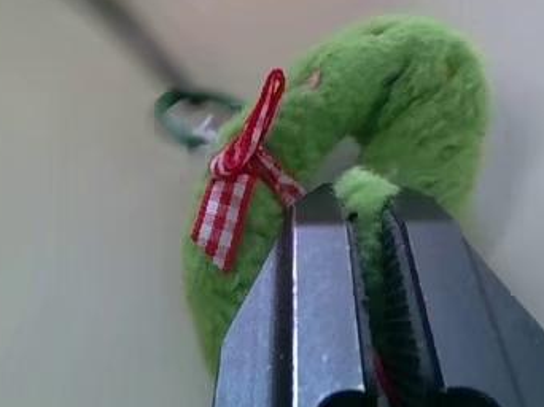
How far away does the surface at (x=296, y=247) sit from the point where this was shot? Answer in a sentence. The camera is 8 cm from the surface at (x=296, y=247).
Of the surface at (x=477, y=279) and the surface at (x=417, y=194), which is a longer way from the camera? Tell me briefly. Farther: the surface at (x=417, y=194)
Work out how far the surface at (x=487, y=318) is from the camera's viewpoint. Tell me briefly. Around 7 cm.
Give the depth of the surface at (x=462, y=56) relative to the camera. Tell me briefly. Around 11 cm.
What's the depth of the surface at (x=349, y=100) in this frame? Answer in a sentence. The depth is 11 cm.
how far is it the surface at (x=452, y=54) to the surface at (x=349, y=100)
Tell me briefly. 2 cm
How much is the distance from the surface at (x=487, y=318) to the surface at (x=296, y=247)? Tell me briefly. Somewhere around 2 cm.
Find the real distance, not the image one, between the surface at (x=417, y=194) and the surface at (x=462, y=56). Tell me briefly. Approximately 3 cm.
